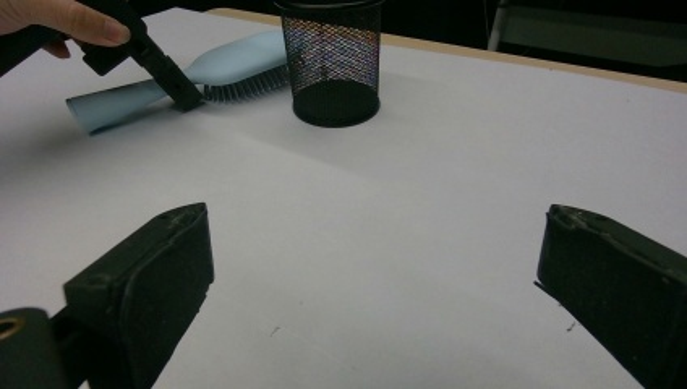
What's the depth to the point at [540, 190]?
I'd say 0.246 m.
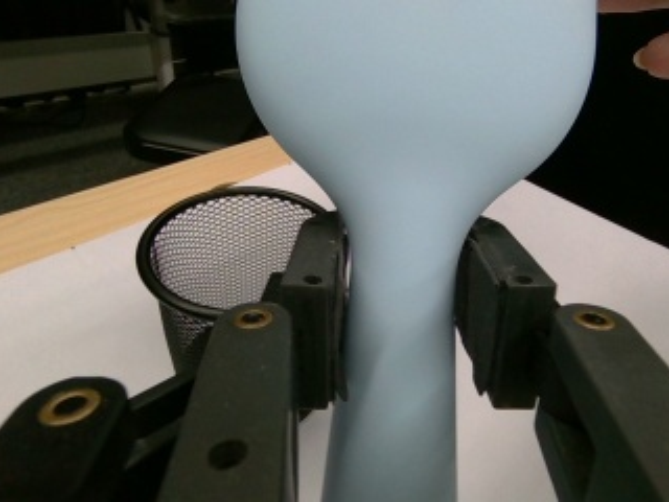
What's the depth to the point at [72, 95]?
I'd say 1.891 m.
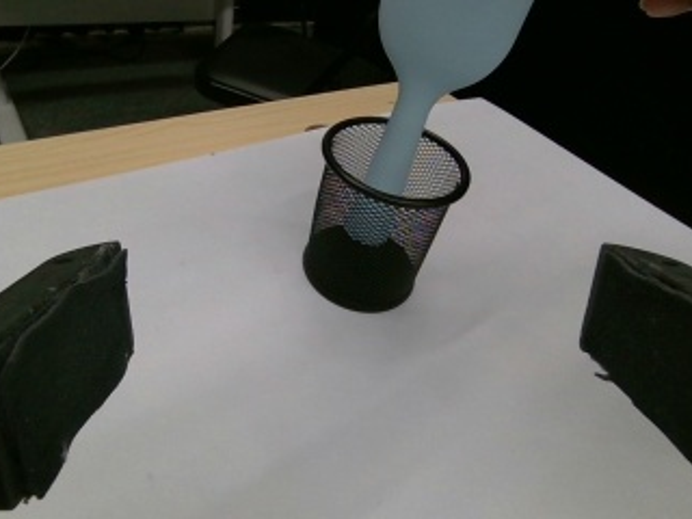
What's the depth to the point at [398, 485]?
I'd say 0.244 m.
